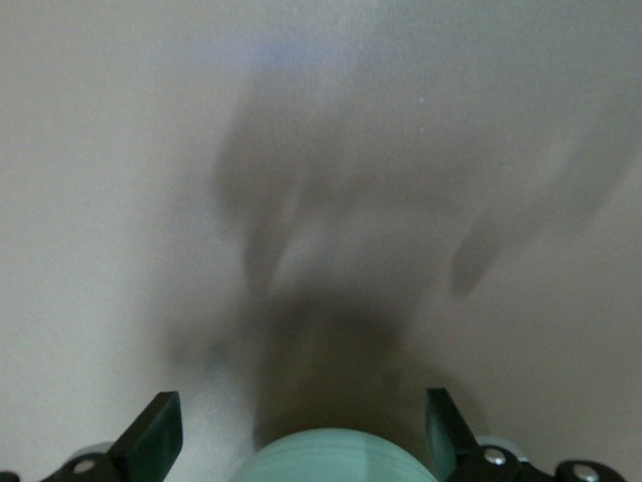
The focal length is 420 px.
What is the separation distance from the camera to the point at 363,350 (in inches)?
7.93

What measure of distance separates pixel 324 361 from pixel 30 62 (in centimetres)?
17.6

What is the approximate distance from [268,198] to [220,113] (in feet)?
0.126

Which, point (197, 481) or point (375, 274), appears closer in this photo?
point (375, 274)

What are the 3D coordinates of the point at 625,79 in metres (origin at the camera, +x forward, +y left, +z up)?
(0.146, -0.110, 0.058)

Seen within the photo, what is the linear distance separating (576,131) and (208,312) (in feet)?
0.575

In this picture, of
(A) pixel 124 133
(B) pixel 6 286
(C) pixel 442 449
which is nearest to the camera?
(C) pixel 442 449

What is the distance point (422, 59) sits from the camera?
0.150 metres

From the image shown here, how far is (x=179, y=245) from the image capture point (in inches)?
7.38

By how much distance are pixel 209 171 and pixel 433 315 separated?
118 mm

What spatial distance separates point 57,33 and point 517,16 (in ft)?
0.546

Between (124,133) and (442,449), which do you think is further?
(124,133)

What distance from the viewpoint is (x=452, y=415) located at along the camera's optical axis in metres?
0.125

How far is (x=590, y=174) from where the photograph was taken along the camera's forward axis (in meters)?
0.160

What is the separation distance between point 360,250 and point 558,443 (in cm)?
15.3

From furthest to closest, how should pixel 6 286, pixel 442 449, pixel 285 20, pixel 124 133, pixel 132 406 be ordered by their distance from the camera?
pixel 132 406
pixel 6 286
pixel 124 133
pixel 285 20
pixel 442 449

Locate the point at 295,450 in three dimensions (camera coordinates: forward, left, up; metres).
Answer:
(0.186, 0.011, -0.094)

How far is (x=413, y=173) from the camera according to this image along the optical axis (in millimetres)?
166

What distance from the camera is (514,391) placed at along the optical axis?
0.203 meters

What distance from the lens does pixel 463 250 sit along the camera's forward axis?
177 mm

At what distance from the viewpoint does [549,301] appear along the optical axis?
0.183 meters

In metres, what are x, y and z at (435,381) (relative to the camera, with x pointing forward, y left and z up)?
(0.205, -0.057, -0.070)

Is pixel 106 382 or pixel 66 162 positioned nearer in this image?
pixel 66 162
